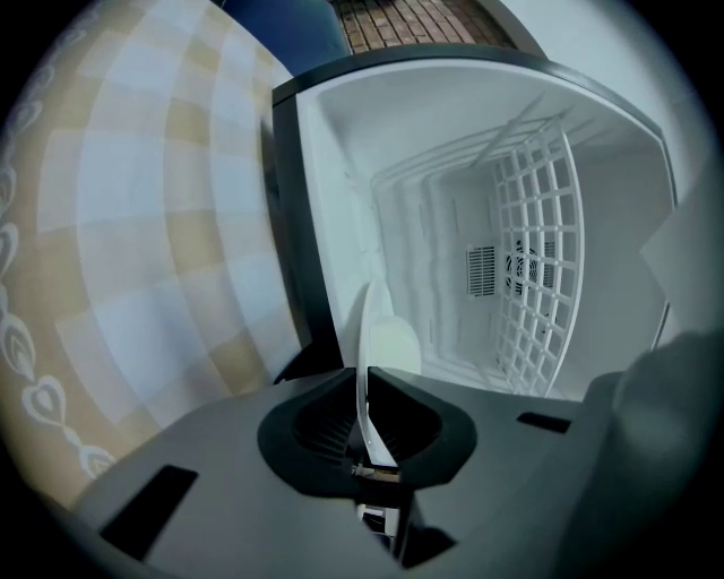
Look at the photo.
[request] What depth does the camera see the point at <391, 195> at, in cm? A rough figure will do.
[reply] about 27 centimetres
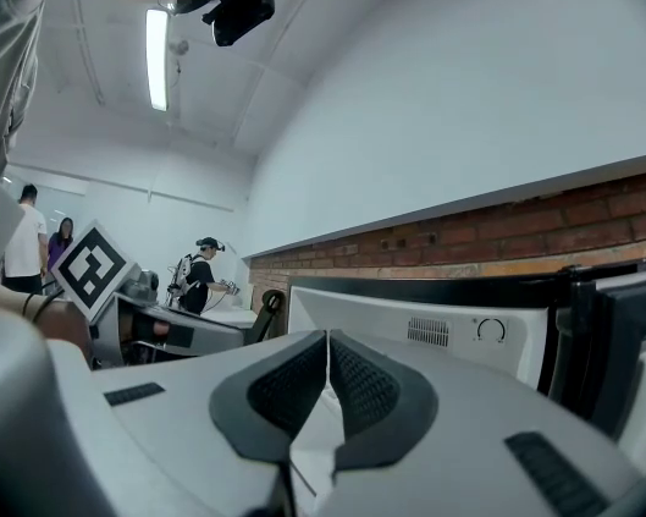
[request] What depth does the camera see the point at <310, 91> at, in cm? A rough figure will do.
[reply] about 127 centimetres
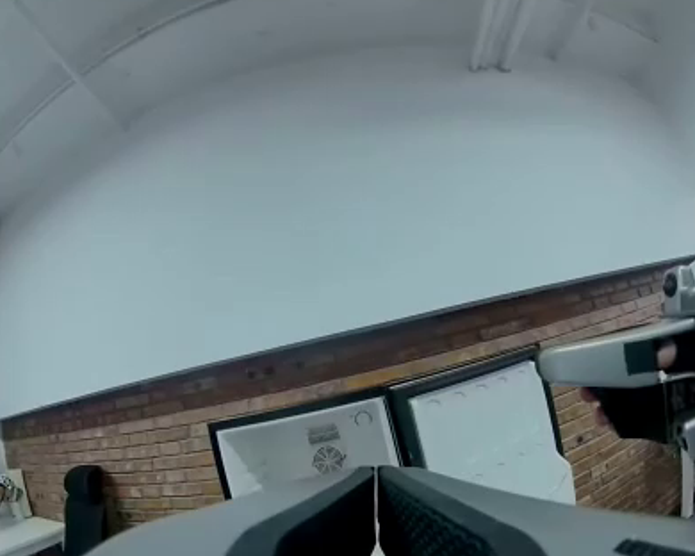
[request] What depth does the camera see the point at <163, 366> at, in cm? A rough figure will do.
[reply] about 87 centimetres
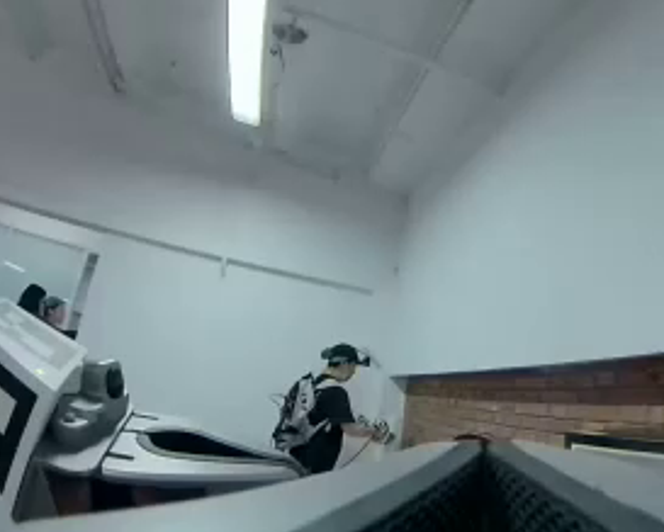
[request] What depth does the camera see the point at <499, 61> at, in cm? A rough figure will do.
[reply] about 180 centimetres
